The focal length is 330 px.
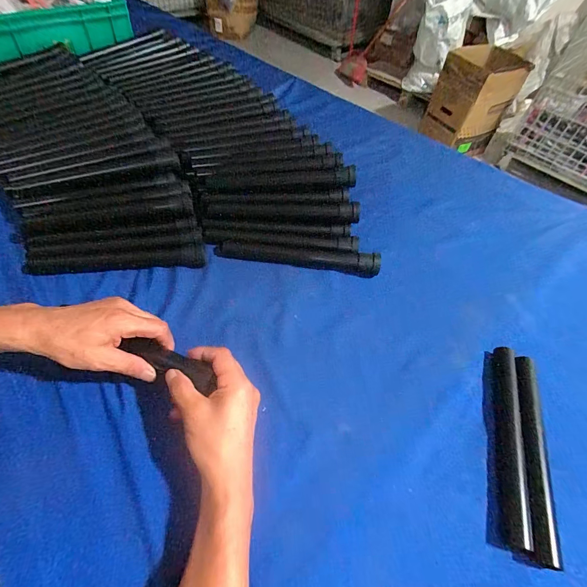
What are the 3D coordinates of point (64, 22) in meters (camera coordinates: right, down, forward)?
(-0.519, -0.613, 0.749)

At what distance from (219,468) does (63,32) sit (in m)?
1.00

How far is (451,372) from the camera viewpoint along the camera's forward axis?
42.4 cm

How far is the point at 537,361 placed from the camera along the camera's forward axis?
45.6 centimetres

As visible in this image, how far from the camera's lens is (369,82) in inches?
90.34

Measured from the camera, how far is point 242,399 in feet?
1.03

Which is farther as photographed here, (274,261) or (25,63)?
(25,63)

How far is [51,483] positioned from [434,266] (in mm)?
576

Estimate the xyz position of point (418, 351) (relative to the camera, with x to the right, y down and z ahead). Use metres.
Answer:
(0.166, 0.078, 0.441)

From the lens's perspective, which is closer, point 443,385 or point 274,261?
point 443,385

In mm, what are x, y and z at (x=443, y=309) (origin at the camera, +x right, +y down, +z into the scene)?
(221, 23, 489)

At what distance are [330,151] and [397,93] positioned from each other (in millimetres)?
2173

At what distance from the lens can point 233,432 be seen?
30.3cm

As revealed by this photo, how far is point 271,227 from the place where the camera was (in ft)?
1.79

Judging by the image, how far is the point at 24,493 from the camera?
13.49 inches

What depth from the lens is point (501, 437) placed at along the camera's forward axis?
1.250 feet

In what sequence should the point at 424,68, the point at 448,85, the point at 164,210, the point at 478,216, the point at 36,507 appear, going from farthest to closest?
the point at 424,68, the point at 448,85, the point at 478,216, the point at 164,210, the point at 36,507

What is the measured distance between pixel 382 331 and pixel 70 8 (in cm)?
98.2

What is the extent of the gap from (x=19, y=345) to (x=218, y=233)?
0.966ft

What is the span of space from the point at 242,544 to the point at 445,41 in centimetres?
257.5

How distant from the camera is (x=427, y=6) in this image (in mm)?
1776

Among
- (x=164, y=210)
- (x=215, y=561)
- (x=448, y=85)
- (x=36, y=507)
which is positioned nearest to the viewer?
(x=215, y=561)

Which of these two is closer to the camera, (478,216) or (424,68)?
(478,216)
